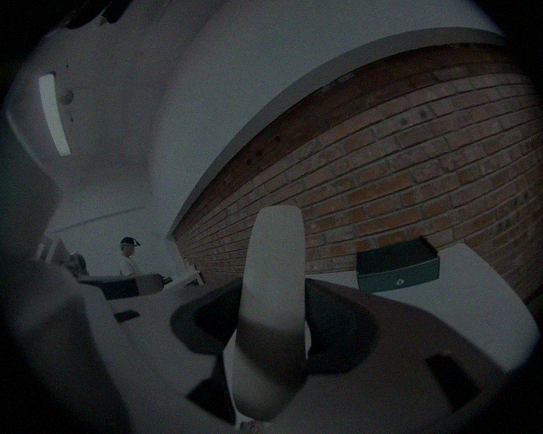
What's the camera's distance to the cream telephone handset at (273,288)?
~3.2 inches

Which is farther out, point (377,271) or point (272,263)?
Point (377,271)

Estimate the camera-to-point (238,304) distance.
~3.3 inches

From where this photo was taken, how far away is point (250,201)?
~27.1 inches

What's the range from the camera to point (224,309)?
~2.6 inches

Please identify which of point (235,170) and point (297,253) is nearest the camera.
Point (297,253)

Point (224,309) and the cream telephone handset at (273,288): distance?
~1.4 inches

